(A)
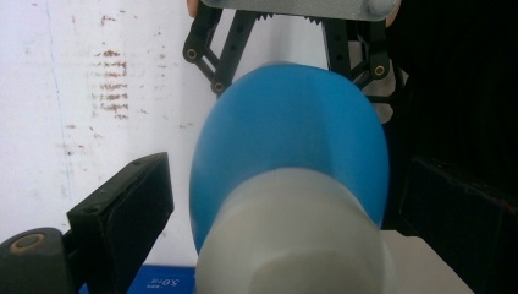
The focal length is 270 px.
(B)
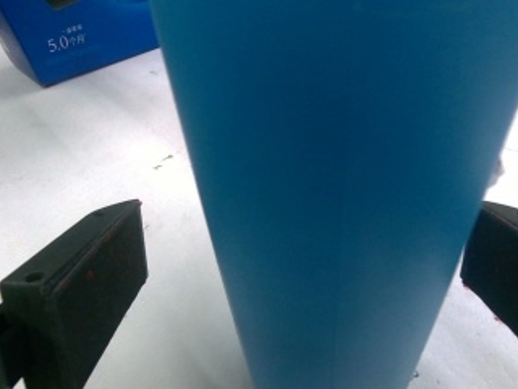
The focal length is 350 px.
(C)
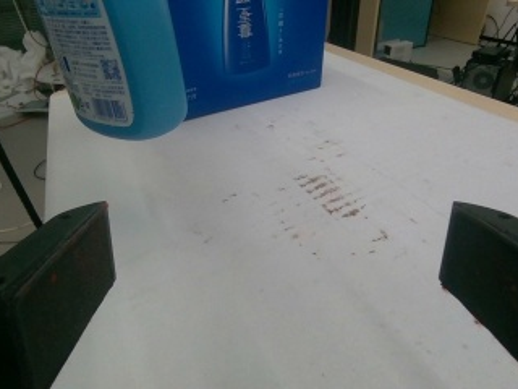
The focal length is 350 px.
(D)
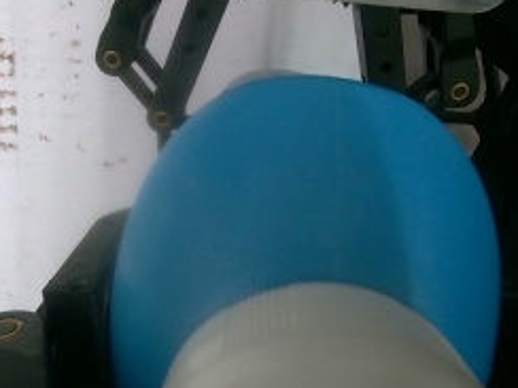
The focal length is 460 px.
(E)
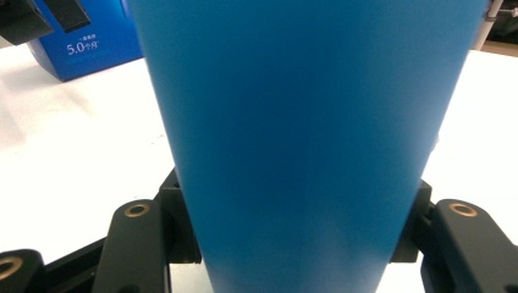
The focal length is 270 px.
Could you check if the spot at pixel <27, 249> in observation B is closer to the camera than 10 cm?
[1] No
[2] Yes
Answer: 1
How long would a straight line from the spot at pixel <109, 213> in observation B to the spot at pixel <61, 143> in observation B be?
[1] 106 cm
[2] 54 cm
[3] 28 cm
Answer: 3
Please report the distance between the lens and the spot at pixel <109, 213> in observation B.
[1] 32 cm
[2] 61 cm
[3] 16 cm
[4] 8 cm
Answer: 4
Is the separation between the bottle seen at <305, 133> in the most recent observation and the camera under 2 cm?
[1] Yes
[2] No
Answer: 2
